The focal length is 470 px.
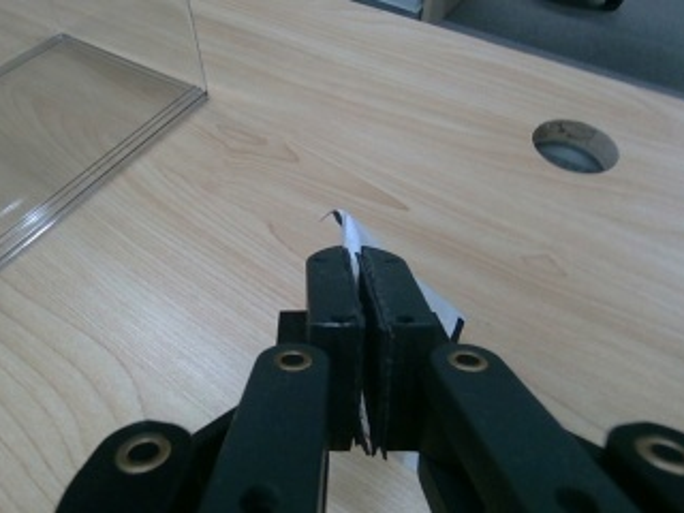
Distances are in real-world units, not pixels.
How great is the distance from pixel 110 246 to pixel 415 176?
171mm

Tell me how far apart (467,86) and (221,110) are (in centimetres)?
16.8

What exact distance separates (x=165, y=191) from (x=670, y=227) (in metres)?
0.27

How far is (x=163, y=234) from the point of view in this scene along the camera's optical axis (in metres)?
0.24

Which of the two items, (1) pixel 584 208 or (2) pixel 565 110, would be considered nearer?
(1) pixel 584 208

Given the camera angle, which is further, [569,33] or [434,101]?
[569,33]

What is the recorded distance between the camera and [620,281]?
0.767ft

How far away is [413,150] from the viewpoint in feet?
0.93

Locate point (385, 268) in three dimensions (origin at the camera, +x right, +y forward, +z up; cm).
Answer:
(0.9, 9.7, -0.2)

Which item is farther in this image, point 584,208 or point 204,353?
point 584,208

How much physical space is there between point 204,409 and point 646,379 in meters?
0.19

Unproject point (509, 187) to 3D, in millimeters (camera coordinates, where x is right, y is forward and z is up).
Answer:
(94, 268, 39)

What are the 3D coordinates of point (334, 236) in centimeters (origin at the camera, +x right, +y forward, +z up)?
(-0.4, 24.3, 1.1)

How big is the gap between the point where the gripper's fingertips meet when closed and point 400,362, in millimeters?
38

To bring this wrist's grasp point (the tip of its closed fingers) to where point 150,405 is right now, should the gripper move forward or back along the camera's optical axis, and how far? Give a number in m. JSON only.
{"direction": "forward", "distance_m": 0.074}

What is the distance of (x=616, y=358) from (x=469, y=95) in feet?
0.63

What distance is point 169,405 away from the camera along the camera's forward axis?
0.613 ft

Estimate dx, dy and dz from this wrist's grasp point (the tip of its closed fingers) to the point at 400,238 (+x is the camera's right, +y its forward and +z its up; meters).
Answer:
(0.029, 0.131, 0.016)

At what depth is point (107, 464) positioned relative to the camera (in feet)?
0.17

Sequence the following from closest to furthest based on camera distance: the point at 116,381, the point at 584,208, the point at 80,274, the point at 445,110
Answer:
1. the point at 116,381
2. the point at 80,274
3. the point at 584,208
4. the point at 445,110

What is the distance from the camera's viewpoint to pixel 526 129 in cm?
29.9

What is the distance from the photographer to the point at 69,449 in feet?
0.57

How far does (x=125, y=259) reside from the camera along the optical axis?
22.8 cm

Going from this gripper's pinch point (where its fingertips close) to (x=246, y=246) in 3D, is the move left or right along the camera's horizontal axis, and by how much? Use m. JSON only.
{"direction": "left", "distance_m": 0.050}

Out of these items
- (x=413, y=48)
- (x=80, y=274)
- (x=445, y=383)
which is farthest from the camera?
(x=413, y=48)

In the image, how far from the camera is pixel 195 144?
0.28 m

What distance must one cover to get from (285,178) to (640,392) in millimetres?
197
